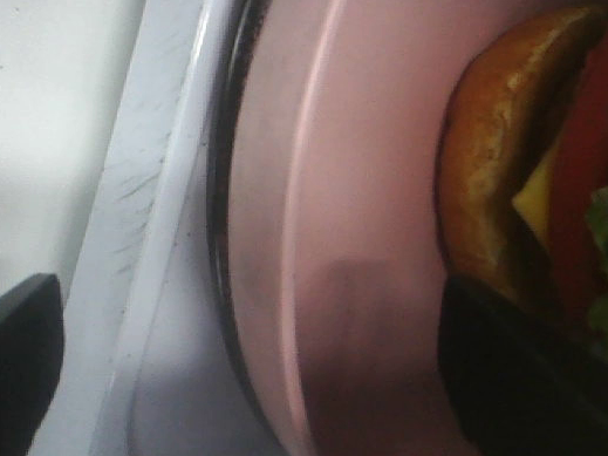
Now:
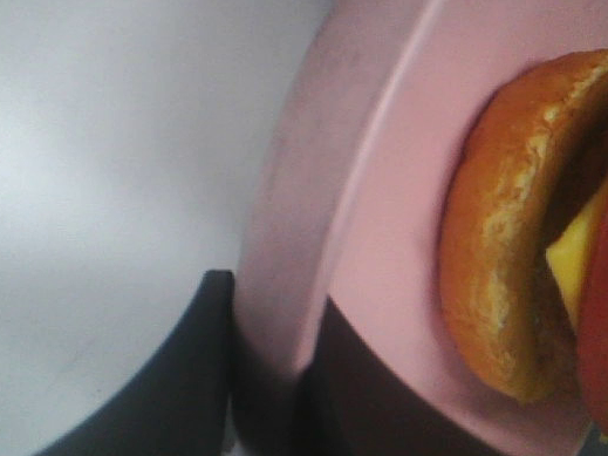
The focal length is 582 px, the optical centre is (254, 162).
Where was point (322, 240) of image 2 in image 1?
moved
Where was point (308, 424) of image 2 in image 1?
on the gripper
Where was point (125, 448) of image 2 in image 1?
on the gripper
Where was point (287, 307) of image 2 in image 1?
moved
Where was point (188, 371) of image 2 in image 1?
on the gripper
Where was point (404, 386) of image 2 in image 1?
on the gripper
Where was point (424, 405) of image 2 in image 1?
on the gripper
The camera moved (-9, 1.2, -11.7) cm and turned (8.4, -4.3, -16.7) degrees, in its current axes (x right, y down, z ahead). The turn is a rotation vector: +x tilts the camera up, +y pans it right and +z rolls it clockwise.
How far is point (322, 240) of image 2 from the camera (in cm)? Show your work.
In image 1: it moved, so can't triangulate
Estimated depth ≈ 7.7 cm
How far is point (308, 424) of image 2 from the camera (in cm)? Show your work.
In image 1: it moves with the camera, so can't triangulate
Estimated depth ≈ 7.8 cm
